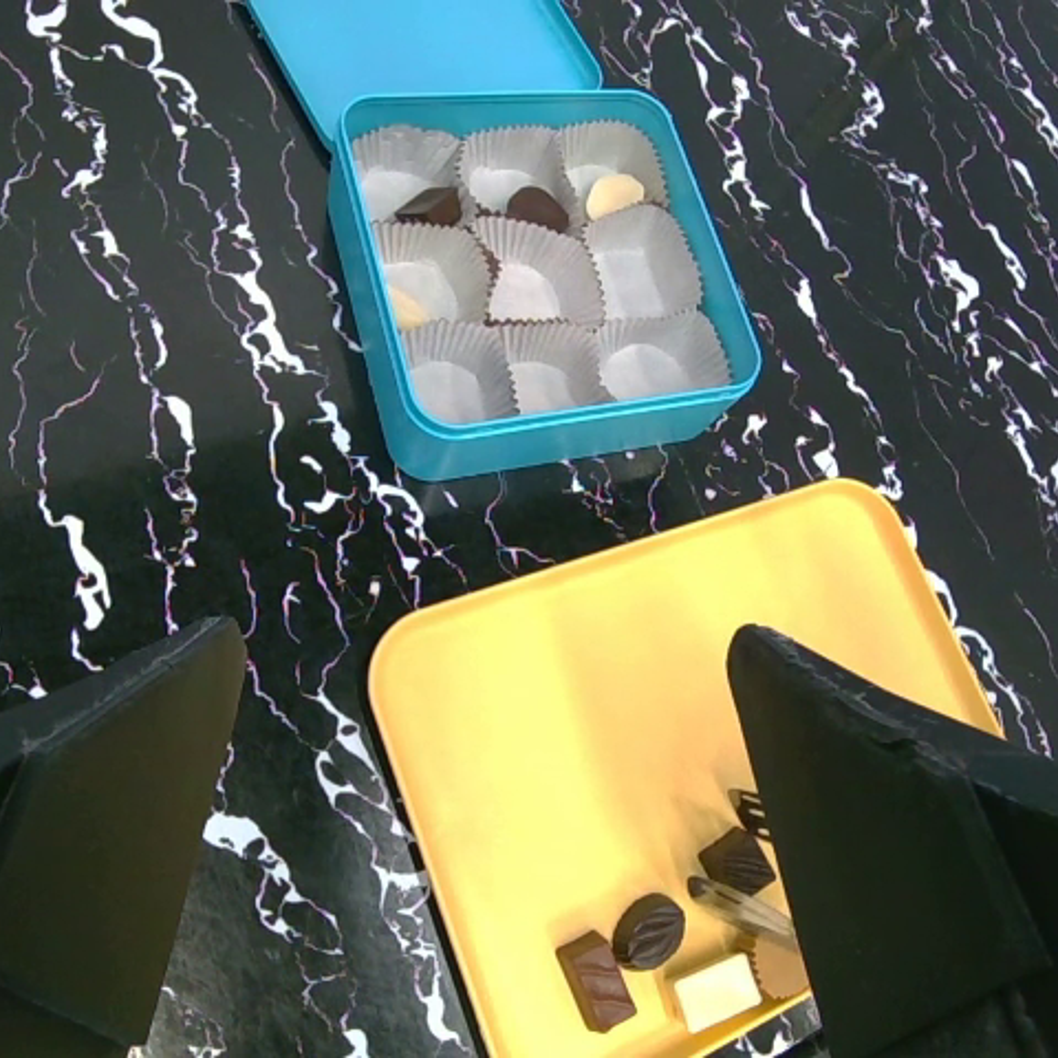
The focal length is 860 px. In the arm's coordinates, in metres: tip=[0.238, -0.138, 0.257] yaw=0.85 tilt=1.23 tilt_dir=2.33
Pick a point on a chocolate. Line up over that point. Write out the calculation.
Chocolate: at (649, 935)
Where the gripper would land: (350, 769)
Gap right in the image ≈ 0.131 m
Gap up in the image ≈ -0.067 m
Image right, in the arm's axes = (cos(yaw), sin(yaw)) = (cos(0.85), sin(0.85)) = (0.660, 0.751)
Image up, in the arm's axes = (-sin(yaw), cos(yaw)) = (-0.751, 0.660)
Move = gap right × image right + gap up × image up = 0.131 × (0.660, 0.751) + (-0.067) × (-0.751, 0.660) = (0.137, 0.054) m
Goal = tip + move = (0.238, -0.138) + (0.137, 0.054) = (0.375, -0.084) m
Length of the move = √(0.137² + 0.054²) = 0.147 m
Lined up to begin with (within 0.02 m)? 0.147 ≥ 0.02, so no
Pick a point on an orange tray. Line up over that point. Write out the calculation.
Orange tray: at (554, 706)
Where the gripper would land: (350, 769)
Gap right in the image ≈ 0.092 m
Gap up in the image ≈ 0.032 m
Image right, in the arm's axes = (cos(yaw), sin(yaw)) = (cos(0.85), sin(0.85)) = (0.660, 0.751)
Image up, in the arm's axes = (-sin(yaw), cos(yaw)) = (-0.751, 0.660)
Move = gap right × image right + gap up × image up = 0.092 × (0.660, 0.751) + 0.032 × (-0.751, 0.660) = (0.037, 0.090) m
Goal = tip + move = (0.238, -0.138) + (0.037, 0.090) = (0.275, -0.048) m
Length of the move = √(0.037² + 0.090²) = 0.097 m
Lined up to begin with (within 0.02 m)? 0.097 ≥ 0.02, so no
